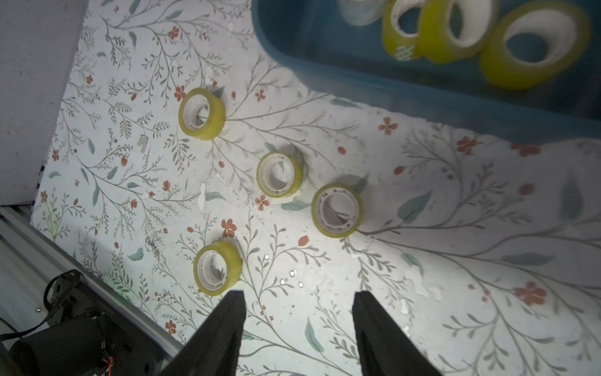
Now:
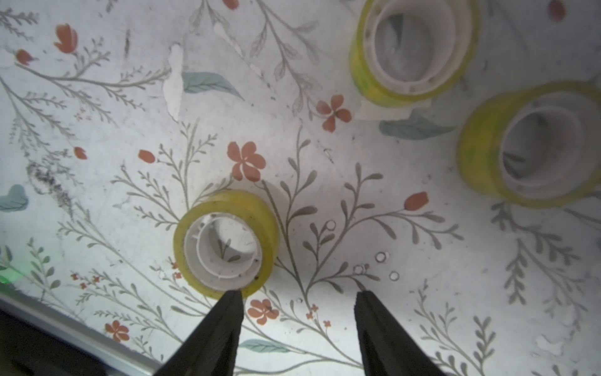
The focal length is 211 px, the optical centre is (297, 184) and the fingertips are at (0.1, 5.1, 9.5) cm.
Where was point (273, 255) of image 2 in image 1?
[236, 274]
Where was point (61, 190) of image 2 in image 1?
[156, 249]
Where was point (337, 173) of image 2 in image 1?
[266, 229]
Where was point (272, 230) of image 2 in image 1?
[235, 260]
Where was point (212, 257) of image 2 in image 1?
[212, 277]
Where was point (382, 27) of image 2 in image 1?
[274, 167]
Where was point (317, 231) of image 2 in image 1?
[261, 260]
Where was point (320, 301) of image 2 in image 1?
[266, 303]
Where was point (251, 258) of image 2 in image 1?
[224, 275]
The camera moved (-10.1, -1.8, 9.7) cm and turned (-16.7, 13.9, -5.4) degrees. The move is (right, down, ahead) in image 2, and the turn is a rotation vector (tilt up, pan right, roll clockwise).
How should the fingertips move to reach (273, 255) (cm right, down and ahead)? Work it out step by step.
Same point in image 1: (236, 274)
Lens distortion: small
With the camera's turn undone = (236, 274) rotated by (16.7, -13.9, 5.4) degrees = (176, 205)
Shift in x = 176 - 273 = -97 px
Pixels from centre = 176 - 297 = -121 px
Depth = (focal length * move right - pixels from centre * move ahead) / shift = (211 * (-10.1) - (-121) * 9.7) / (-97) = (-2131.1 - (-1173.7)) / (-97) = -957.4 / (-97) = 9.9 cm
Right of the camera ≈ -1.1 cm
Down from the camera ≈ 3.1 cm
From the fingertips = (right, down, depth) - fingertips = (-1.1, 3.1, 9.9) - (0.1, 5.1, 9.5) = (-1.2, -2.0, 0.4) cm
Between the fingers? maybe
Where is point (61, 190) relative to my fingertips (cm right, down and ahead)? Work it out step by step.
Same point in image 1: (156, 249)
Lens distortion: small, but non-square pixels can throw off triangulation
Depth by eye ≈ 11.4 cm
Right of the camera = (x - centre x) * depth / focal length = (61 - 297) * 11.4 / 211 = -12.8 cm
Down from the camera = (y - centre y) * depth / focal length = (190 - 184) * 11.4 / 211 = 0.3 cm
From the fingertips = (right, down, depth) - fingertips = (-12.8, 0.3, 11.4) - (0.1, 5.1, 9.5) = (-12.9, -4.8, 1.9) cm
Between the fingers? no
